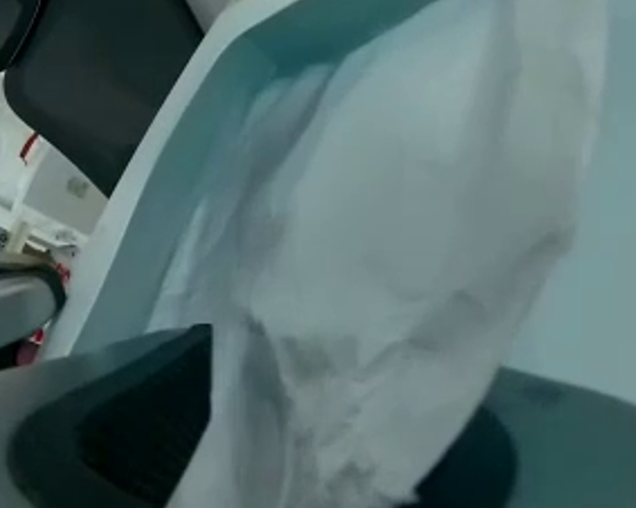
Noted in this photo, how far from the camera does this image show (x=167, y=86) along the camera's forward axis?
1.369 feet

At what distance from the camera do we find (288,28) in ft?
0.398

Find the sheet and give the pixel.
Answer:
(439, 192)

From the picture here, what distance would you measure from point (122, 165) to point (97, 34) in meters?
0.271

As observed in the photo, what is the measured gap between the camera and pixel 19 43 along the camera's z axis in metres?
0.373

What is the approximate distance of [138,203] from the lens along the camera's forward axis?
0.419 feet

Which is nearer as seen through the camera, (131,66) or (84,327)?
(84,327)

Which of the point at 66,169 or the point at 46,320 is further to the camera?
the point at 66,169

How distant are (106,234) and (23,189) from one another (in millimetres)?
972

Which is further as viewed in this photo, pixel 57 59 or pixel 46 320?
pixel 57 59

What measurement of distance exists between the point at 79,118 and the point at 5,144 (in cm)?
53.1

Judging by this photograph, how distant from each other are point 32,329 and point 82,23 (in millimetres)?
476

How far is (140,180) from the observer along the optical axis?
0.434 feet

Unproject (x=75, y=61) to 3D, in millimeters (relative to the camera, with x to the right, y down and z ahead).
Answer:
(-392, -297, 403)

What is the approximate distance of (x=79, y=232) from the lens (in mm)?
883

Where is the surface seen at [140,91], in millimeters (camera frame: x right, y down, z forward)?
(-271, -242, 432)

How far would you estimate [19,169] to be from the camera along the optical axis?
78.1cm

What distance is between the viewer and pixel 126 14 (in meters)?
0.329
